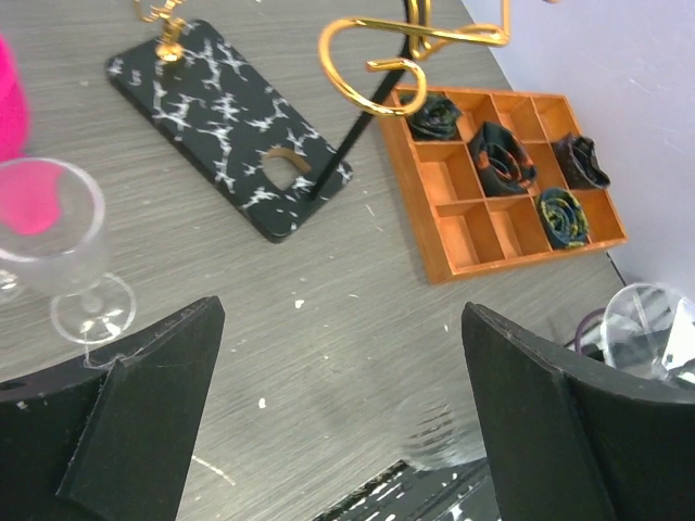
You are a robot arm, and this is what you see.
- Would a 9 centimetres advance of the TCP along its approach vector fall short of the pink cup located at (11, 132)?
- Yes
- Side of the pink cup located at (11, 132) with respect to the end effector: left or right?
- Left
